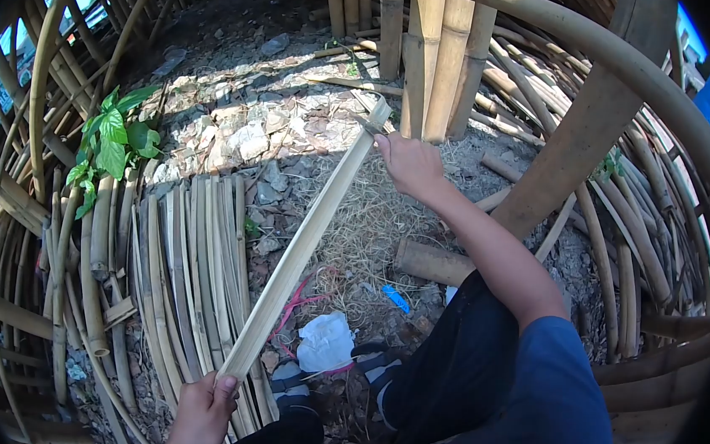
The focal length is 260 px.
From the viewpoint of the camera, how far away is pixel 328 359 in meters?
0.590

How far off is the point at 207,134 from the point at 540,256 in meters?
1.309

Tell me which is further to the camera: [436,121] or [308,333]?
[436,121]

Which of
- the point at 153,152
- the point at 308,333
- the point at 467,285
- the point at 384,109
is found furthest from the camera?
the point at 153,152

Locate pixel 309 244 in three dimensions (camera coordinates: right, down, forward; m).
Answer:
(-0.059, 0.029, 0.334)

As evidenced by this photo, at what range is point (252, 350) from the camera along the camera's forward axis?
10.62 inches

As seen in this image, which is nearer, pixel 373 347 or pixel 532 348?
pixel 532 348

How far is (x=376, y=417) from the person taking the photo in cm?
53.1

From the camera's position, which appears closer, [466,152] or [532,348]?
[532,348]

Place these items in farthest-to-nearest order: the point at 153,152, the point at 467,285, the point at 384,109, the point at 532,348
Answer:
the point at 153,152 > the point at 384,109 > the point at 467,285 > the point at 532,348

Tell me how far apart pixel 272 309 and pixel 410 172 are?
272 millimetres

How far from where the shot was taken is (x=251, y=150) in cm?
87.0

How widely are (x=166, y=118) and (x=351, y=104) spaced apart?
3.155ft

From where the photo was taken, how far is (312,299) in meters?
0.672

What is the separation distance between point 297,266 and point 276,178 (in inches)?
22.99

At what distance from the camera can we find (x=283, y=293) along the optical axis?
0.995ft

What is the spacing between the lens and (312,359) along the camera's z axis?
1.906ft

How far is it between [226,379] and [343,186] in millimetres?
304

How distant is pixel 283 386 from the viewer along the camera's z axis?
1.706ft

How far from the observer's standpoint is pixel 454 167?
0.834 meters

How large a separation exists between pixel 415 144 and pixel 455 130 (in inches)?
24.25

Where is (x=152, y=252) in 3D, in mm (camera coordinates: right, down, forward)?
(-618, 97, 613)

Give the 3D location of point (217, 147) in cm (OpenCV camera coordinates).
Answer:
(-53.9, -29.6, 89.3)
